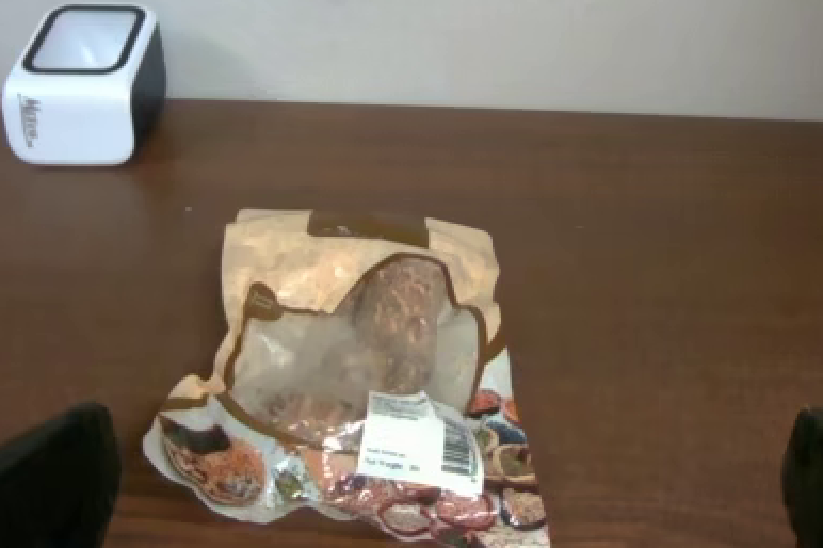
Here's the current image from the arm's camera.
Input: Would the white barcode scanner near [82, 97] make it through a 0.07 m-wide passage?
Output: Nope.
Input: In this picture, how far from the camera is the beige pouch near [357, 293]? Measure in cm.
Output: I'd estimate 34.4 cm.
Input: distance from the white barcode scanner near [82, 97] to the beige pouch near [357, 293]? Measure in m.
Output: roughly 0.279 m
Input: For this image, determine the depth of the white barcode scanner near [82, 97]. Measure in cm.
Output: Close to 48.4 cm.
